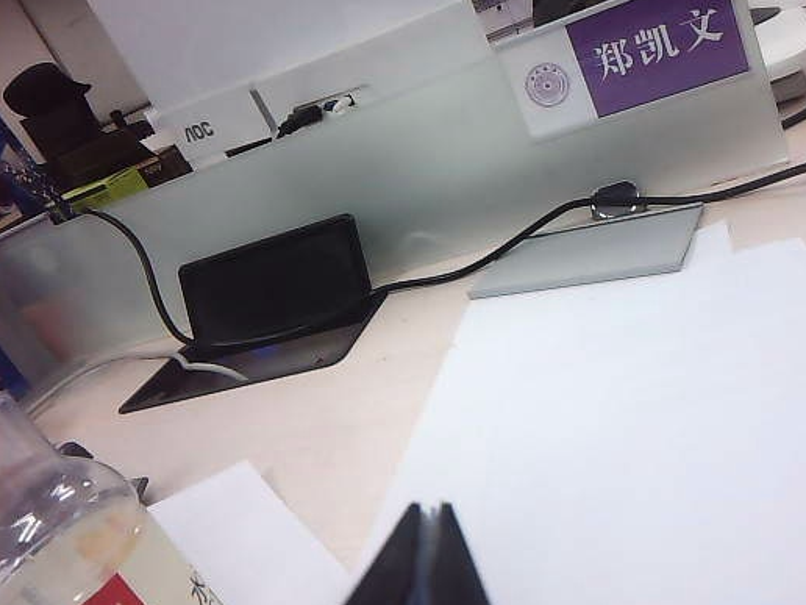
To aim the arm at the bottle, jog it 139 mm left and 140 mm down.
Measured along the approach axis, the fingertips are short of the bottle by 89 mm.
